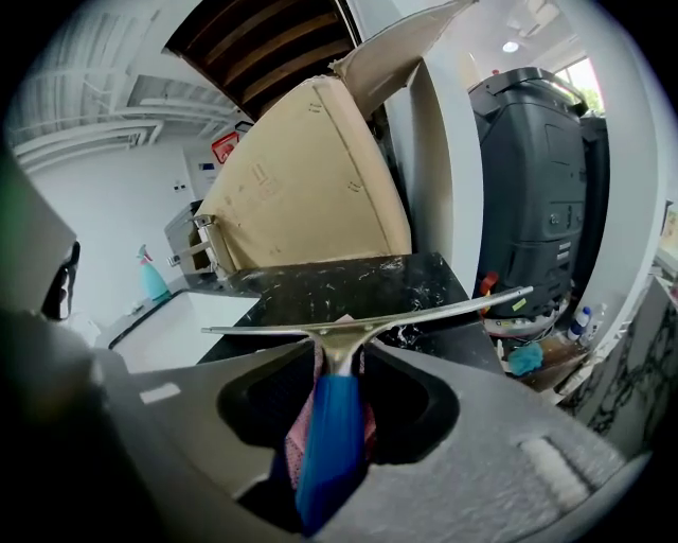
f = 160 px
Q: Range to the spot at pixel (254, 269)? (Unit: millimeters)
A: The camera is separated from the spot at pixel (254, 269) by 382 mm.
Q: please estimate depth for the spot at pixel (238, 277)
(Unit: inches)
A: The spot at pixel (238, 277) lies at roughly 14.3 in from the camera.
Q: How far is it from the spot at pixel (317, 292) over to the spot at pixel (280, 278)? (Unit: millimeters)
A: Taking depth into account, the spot at pixel (317, 292) and the spot at pixel (280, 278) are 111 mm apart.
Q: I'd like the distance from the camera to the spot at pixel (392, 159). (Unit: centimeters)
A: The distance from the camera to the spot at pixel (392, 159) is 148.5 cm.
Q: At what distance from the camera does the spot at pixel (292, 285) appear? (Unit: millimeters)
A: From the viewpoint of this photo, the spot at pixel (292, 285) is 257 mm away.
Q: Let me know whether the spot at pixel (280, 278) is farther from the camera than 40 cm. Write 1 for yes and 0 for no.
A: 0
